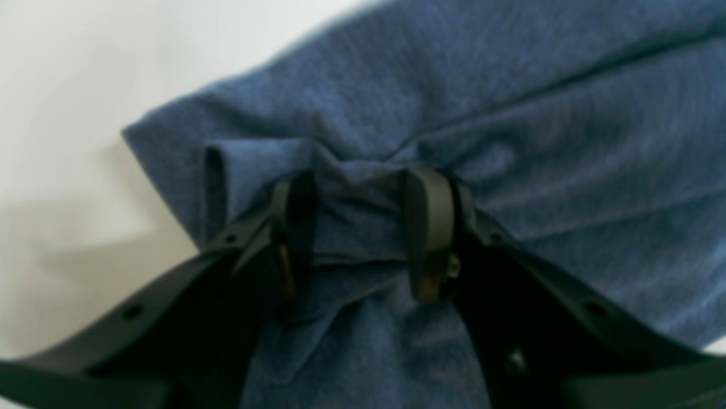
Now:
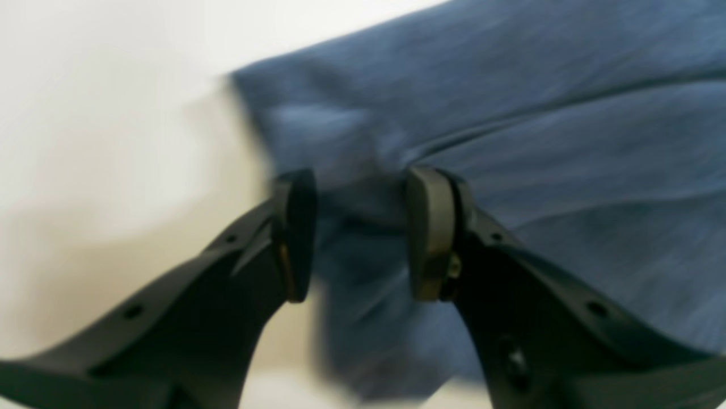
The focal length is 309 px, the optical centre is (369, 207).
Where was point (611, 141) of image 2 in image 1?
[543, 83]
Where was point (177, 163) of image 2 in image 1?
[99, 119]
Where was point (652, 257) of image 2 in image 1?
[588, 206]
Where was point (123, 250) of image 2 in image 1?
[48, 218]
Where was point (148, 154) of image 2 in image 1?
[68, 111]
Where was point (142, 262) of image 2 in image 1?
[69, 230]
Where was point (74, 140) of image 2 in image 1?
out of view
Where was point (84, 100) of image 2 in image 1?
out of view
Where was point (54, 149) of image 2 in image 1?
out of view
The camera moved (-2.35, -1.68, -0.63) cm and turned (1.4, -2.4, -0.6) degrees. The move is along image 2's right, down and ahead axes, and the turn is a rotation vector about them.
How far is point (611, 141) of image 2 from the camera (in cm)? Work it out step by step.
Same point in image 1: (543, 83)
Lens distortion: small
Without the rotation = (543, 83) rotated by (-1.4, 2.4, 0.6) degrees = (560, 91)
Shift in x = 560 - 611 = -51 px
Pixels from centre = 560 - 369 = 191 px
Depth = (focal length * move right - pixels from centre * move ahead) / shift = (309 * (-2.35) - 191 * (-0.63)) / (-51) = (-726.15 - (-120.33)) / (-51) = -605.82 / (-51) = 11.9 cm
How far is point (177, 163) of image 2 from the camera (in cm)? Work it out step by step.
Same point in image 1: (99, 119)
Lens distortion: small
Without the rotation = (99, 119) rotated by (-1.4, 2.4, 0.6) degrees = (124, 127)
Shift in x = 124 - 177 = -53 px
Pixels from centre = 124 - 369 = -245 px
Depth = (focal length * move right - pixels from centre * move ahead) / shift = (309 * (-2.35) - (-245) * (-0.63)) / (-53) = (-726.15 - 154.35) / (-53) = -880.5 / (-53) = 16.6 cm
